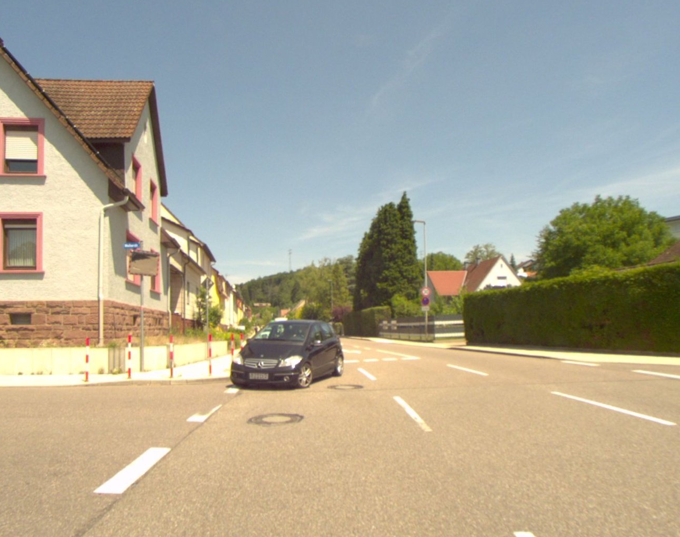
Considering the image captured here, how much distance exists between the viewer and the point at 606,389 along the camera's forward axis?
9.92 metres

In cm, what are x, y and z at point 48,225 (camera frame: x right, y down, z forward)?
(-843, -123, 1308)

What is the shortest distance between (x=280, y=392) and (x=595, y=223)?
58344 mm

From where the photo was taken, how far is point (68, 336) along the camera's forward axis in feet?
42.0

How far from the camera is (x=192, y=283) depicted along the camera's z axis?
95.6ft

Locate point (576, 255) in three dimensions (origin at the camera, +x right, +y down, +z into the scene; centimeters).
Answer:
(2839, -125, 6162)

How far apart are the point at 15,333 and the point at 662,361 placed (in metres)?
18.8

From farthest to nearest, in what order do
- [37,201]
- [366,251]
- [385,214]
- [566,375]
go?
1. [366,251]
2. [385,214]
3. [37,201]
4. [566,375]

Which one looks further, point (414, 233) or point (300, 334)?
point (414, 233)

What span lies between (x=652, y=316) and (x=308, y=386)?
11.7m

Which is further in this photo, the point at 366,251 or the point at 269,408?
the point at 366,251

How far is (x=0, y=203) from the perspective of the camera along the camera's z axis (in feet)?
42.5

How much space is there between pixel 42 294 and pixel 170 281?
917 centimetres

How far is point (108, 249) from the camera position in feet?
43.6

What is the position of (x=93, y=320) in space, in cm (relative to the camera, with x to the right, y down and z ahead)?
(-708, 147, 1289)

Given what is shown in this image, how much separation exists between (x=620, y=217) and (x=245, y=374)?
6189cm

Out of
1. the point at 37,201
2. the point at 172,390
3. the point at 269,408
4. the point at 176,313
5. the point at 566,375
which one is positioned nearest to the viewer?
the point at 269,408

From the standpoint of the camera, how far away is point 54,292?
42.2 ft

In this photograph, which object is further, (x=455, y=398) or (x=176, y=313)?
(x=176, y=313)

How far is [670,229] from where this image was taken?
59792 millimetres

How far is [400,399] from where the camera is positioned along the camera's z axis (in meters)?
9.31

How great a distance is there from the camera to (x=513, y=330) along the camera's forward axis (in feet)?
70.8

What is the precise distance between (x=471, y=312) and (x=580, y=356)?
904cm
